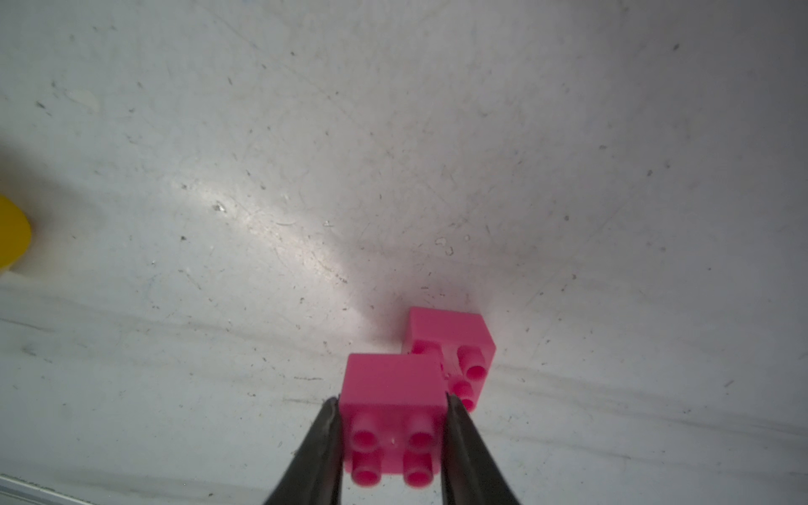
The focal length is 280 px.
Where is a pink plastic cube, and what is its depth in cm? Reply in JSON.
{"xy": [394, 390], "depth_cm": 8.3}
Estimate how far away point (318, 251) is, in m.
0.109
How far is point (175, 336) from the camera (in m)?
0.124
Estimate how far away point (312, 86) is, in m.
0.087
